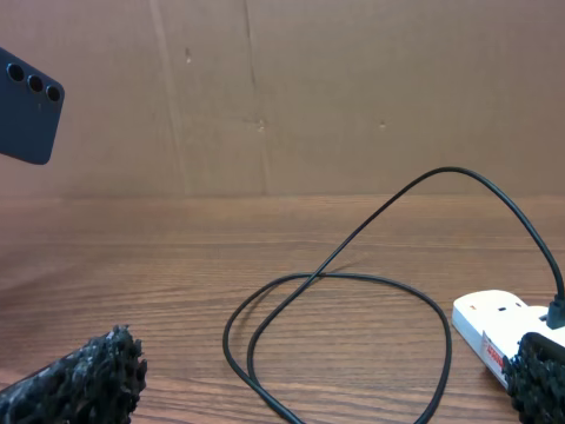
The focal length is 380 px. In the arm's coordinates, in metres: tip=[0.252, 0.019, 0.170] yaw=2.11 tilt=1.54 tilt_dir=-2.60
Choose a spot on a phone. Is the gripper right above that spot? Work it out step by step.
Phone: pixel (12, 95)
Spot straight below the gripper: below the picture
Offset right in the picture: about -0.248 m
Offset up in the picture: about 0.230 m
Picture right, in the arm's axes = (cos(yaw), sin(yaw)) = (cos(2.11), sin(2.11)) = (-0.513, 0.858)
Picture up, in the arm's axes = (-sin(yaw), cos(yaw)) = (-0.858, -0.513)
Move = offset right * picture right + offset up * picture up = -0.248 * (-0.513, 0.858) + 0.230 * (-0.858, -0.513) = (-0.070, -0.331) m
New position = tip + move = (0.252, 0.019) + (-0.070, -0.331) = (0.182, -0.312) m
Length of the move = sqrt((-0.070)^2 + (-0.331)^2) = 0.338 m
Lined up (within 0.02 m)? 0.338 >= 0.02, so no
